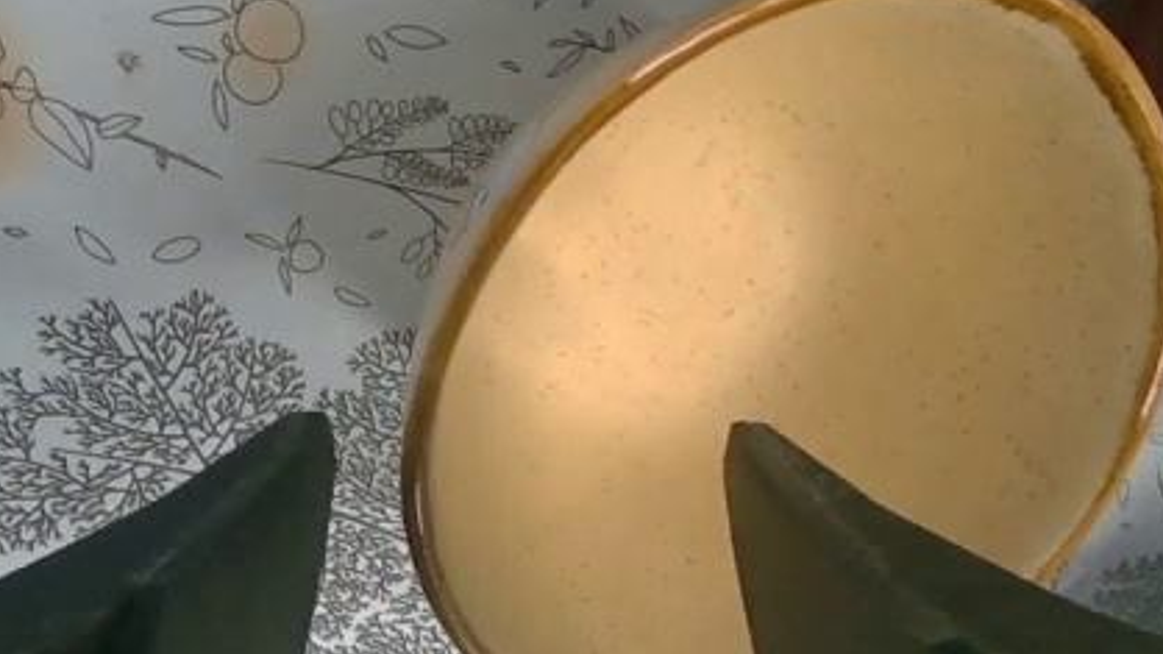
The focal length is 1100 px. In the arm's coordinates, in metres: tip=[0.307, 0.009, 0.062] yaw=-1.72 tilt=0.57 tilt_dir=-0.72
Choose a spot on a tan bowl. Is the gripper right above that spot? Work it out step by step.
Tan bowl: at (808, 329)
Where the gripper would land: (441, 315)
Offset right in the image ≈ 0.061 m
Offset up in the image ≈ -0.004 m
Image right, in the arm's axes = (cos(yaw), sin(yaw)) = (cos(-1.72), sin(-1.72)) = (-0.149, -0.989)
Image up, in the arm's axes = (-sin(yaw), cos(yaw)) = (0.989, -0.149)
Move = offset right × image right + offset up × image up = 0.061 × (-0.149, -0.989) + (-0.004) × (0.989, -0.149) = (-0.013, -0.060) m
Target = tip + move = (0.307, 0.009) + (-0.013, -0.060) = (0.294, -0.051) m
Distance to move = √((-0.013)² + (-0.060)²) = 0.061 m
Lined up (within 0.02 m)? 0.061 ≥ 0.02, so no
